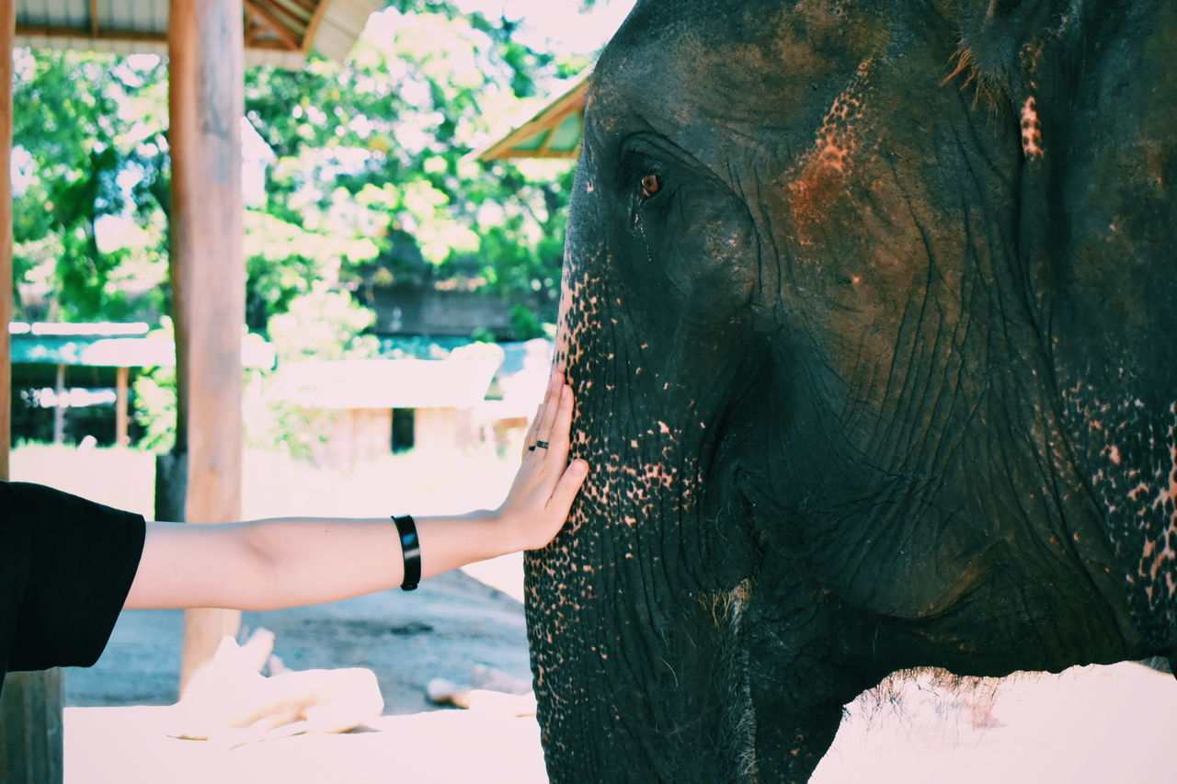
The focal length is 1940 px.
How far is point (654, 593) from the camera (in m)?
1.533
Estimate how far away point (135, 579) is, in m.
1.587
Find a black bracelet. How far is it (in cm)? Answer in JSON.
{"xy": [408, 551], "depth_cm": 168.8}
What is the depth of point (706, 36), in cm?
146.1
